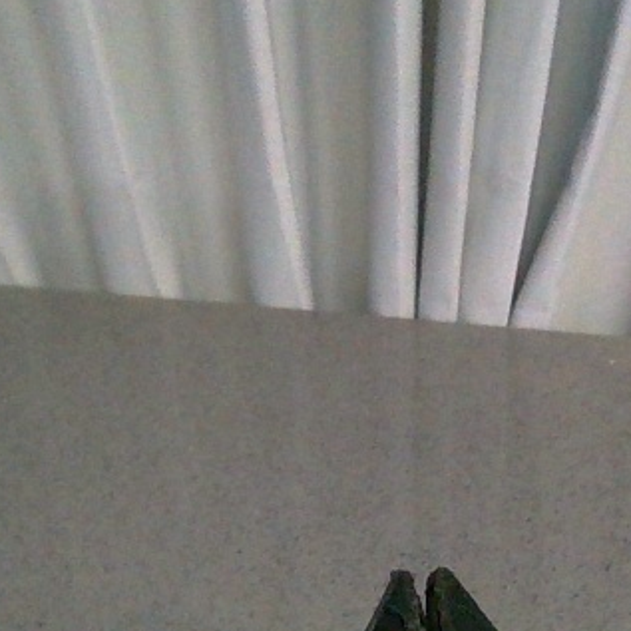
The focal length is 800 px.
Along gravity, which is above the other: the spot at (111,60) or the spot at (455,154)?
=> The spot at (111,60) is higher.
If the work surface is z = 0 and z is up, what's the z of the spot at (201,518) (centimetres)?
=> Its height is 0.0 centimetres.
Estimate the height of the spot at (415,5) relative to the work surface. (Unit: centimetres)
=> Its height is 22.6 centimetres.
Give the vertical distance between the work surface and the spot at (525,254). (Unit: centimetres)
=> It's 6.1 centimetres up.
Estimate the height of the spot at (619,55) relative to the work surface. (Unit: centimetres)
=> It's 20.2 centimetres up.
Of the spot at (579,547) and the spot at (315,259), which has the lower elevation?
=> The spot at (579,547) is lower.
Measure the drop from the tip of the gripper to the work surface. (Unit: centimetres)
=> The tips are 21.4 centimetres up.
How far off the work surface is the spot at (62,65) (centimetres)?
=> It's 18.6 centimetres up.
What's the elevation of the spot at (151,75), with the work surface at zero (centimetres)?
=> Its height is 17.5 centimetres.
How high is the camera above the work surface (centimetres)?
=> It's 28.9 centimetres up.
